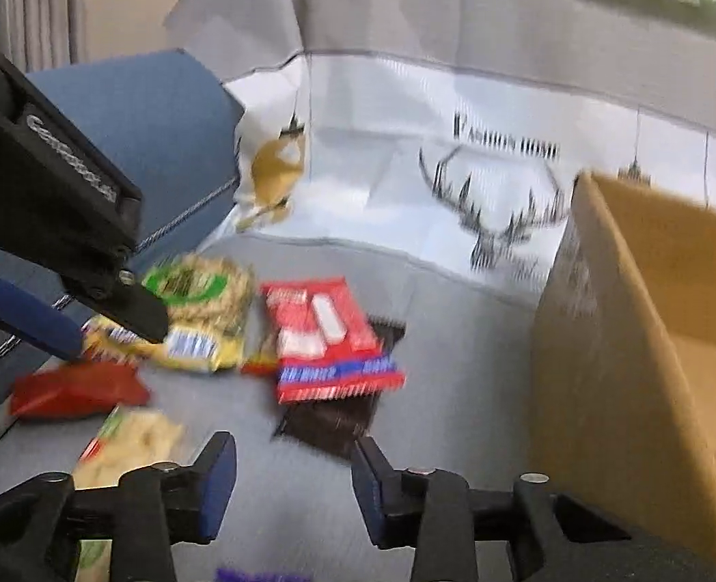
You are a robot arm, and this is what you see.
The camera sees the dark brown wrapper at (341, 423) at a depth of 25.6 centimetres.
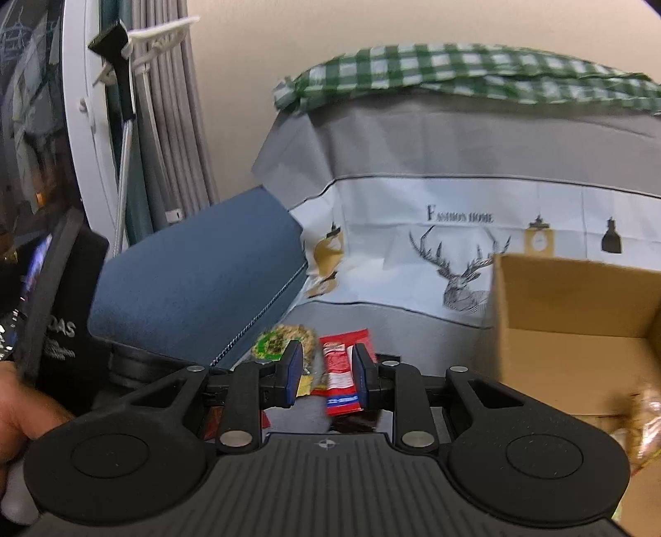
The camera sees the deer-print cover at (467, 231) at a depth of 52.1 centimetres.
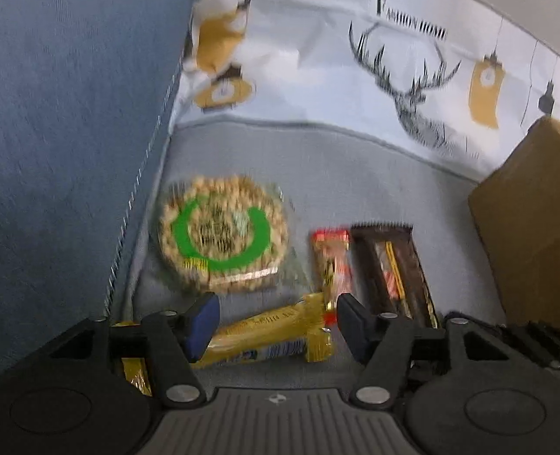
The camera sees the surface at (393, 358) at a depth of 7.4 centimetres.
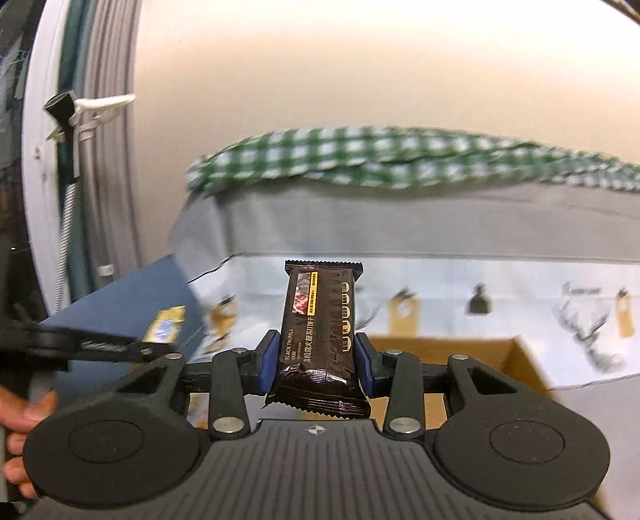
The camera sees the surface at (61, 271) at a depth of 59.1 centimetres.
